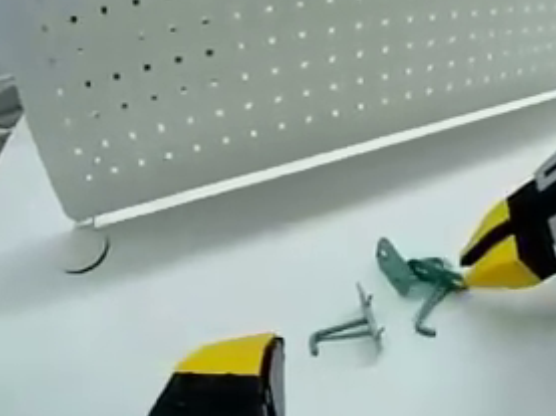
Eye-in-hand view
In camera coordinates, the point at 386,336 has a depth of 247 mm.
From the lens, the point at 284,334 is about 262 mm away.
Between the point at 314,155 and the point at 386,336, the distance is 200 mm.
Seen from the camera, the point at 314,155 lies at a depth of 398 mm.
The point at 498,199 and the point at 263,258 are 198 mm apart.
